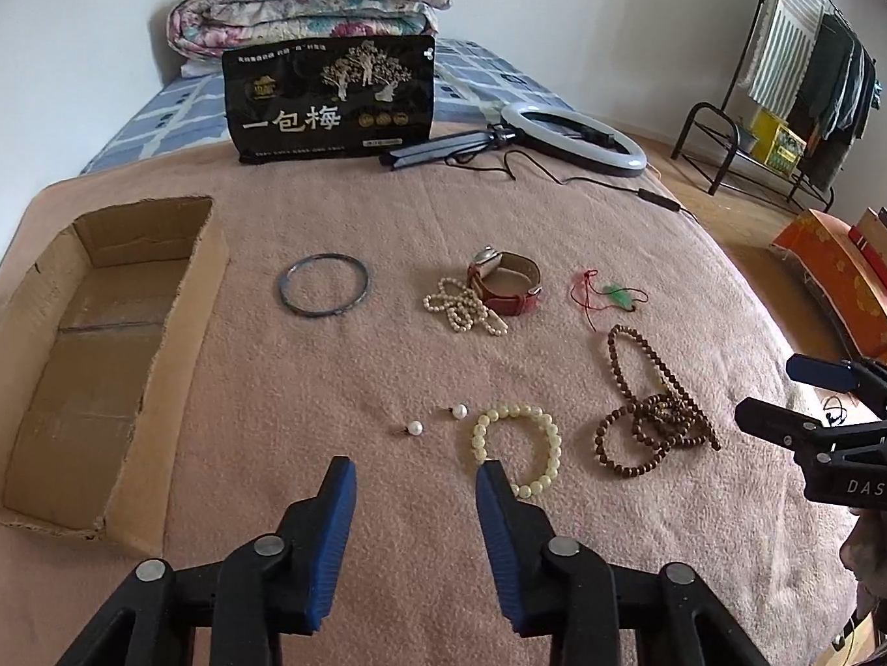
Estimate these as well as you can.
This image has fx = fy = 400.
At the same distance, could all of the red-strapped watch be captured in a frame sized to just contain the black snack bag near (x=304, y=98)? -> yes
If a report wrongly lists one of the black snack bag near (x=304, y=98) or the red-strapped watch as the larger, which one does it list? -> the red-strapped watch
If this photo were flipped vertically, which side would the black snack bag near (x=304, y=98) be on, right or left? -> left
